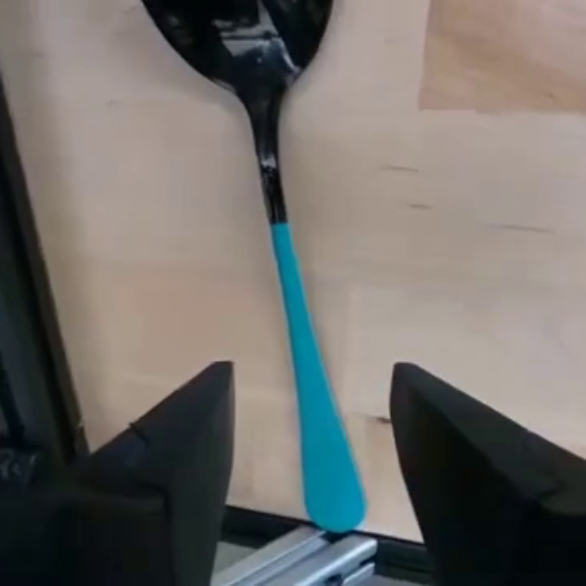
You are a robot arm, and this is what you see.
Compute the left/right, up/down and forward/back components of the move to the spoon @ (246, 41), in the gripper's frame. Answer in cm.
left: 1.6; up: 6.9; forward: 2.9
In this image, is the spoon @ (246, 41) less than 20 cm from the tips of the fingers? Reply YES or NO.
YES
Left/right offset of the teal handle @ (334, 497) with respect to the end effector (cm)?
right: 1.2
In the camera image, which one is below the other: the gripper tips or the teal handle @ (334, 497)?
the teal handle @ (334, 497)
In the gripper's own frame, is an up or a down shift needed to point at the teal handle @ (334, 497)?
down
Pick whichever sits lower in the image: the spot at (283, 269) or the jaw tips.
the jaw tips
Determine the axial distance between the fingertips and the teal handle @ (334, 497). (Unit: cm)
5.0
